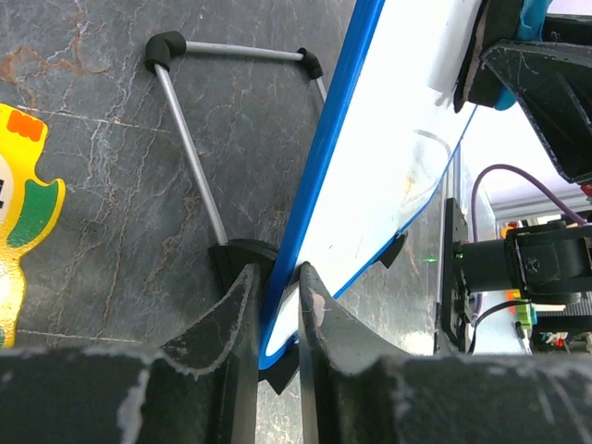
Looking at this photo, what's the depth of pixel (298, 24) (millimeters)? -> 299 millimeters
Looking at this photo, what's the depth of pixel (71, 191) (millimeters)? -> 139 millimeters
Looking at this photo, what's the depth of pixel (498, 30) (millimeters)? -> 191 millimeters
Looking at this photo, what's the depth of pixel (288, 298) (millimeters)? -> 137 millimeters
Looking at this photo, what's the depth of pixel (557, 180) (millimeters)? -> 730 millimeters
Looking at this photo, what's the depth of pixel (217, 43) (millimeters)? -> 216 millimeters
